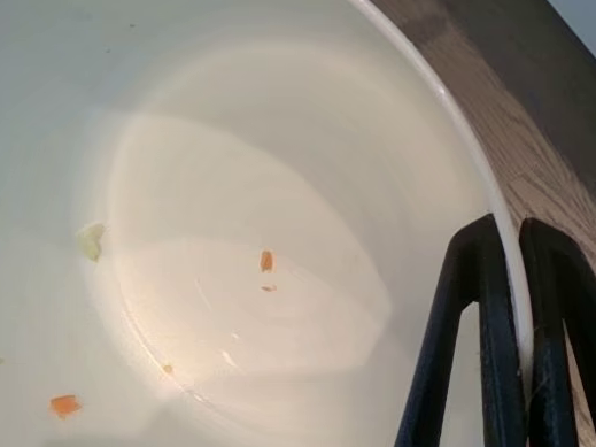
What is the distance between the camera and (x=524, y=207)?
72.4 centimetres

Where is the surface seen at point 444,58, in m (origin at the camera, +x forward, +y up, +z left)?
(0.791, 0.177, -0.158)

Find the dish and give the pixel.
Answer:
(95, 254)

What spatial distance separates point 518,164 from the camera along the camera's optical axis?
73.4 cm

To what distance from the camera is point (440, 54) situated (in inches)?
31.23

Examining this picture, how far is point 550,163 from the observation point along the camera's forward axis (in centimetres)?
72.7

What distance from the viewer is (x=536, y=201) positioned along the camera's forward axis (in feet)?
2.367

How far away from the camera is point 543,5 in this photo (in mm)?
785

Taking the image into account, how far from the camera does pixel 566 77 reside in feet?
2.471

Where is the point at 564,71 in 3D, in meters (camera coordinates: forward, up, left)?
(0.756, 0.162, -0.281)

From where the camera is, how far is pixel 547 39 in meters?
0.773
